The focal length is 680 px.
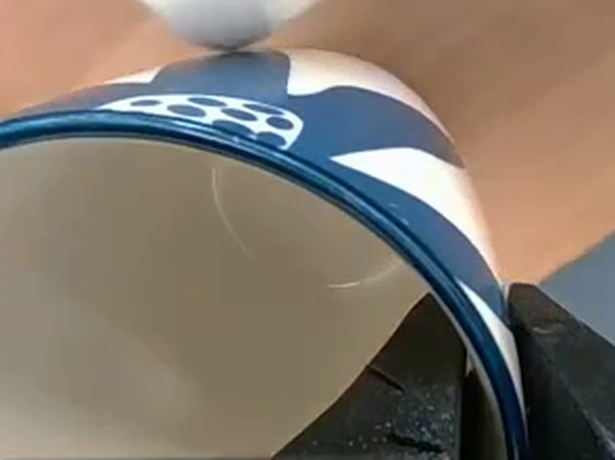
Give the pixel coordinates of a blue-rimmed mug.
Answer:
(128,315)

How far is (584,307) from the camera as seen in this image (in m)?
0.230

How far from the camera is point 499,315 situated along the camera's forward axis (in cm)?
8.4

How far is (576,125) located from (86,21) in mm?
136

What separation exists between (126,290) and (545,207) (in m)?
0.108

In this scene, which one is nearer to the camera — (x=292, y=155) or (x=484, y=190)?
(x=292, y=155)

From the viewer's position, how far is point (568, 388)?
6.9 centimetres

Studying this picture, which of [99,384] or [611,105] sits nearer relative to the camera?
[99,384]

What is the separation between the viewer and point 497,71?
17.1 cm

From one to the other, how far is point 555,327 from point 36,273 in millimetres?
84

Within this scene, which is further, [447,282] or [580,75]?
[580,75]

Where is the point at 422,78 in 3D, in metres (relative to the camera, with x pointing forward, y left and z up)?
(0.177, -0.031, 0.041)

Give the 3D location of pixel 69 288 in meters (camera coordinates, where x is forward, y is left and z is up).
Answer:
(0.127, 0.040, -0.010)

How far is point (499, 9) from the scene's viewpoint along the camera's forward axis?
0.166 meters

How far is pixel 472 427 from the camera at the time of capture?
0.270 ft

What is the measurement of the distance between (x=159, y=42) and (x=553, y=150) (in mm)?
111

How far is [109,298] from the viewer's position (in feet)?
0.439

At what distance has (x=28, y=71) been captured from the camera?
208 mm
